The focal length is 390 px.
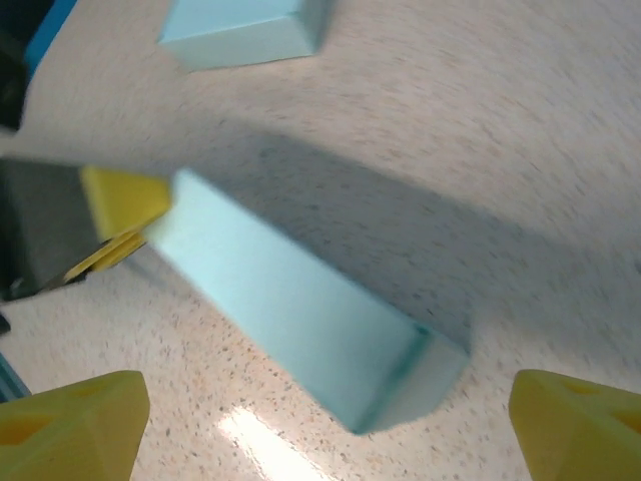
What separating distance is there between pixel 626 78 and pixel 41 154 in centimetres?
57.0

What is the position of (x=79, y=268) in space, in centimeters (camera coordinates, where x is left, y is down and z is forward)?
(11.4, 1.1, 18.2)

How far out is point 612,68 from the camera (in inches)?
8.91

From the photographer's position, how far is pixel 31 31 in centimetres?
60.3

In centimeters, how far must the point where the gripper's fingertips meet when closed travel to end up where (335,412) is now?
4.4

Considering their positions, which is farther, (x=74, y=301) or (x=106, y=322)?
(x=74, y=301)

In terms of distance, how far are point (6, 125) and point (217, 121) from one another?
17.3cm

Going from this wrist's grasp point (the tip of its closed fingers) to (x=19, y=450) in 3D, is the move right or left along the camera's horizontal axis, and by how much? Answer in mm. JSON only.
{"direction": "left", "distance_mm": 48}

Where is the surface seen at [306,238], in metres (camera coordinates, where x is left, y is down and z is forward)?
(0.011, -0.004, 0.278)

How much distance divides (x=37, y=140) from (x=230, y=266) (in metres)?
0.467

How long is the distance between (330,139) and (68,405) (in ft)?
0.833

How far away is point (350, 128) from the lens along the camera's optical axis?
29.1cm

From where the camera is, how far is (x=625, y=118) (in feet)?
0.708

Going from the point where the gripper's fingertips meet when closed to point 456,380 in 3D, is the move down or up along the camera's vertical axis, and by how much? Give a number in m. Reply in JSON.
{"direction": "down", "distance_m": 0.039}

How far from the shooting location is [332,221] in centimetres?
27.4

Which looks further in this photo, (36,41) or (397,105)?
(36,41)

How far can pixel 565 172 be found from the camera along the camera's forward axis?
0.723 feet

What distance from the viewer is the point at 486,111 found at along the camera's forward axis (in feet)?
0.823

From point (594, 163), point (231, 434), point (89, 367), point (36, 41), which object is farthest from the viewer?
point (36, 41)

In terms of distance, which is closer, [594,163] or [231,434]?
[594,163]

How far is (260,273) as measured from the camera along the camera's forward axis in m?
0.159

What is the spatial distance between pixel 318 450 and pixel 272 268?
13.6 centimetres

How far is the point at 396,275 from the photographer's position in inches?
9.60

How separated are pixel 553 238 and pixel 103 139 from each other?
43.4 cm

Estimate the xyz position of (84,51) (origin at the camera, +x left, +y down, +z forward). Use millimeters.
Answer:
(306, -249, 500)

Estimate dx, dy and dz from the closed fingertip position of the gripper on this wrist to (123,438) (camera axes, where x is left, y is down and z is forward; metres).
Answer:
(0.045, 0.008, -0.008)

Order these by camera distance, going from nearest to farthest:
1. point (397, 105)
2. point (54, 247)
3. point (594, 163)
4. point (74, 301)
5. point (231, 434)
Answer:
1. point (54, 247)
2. point (594, 163)
3. point (231, 434)
4. point (397, 105)
5. point (74, 301)
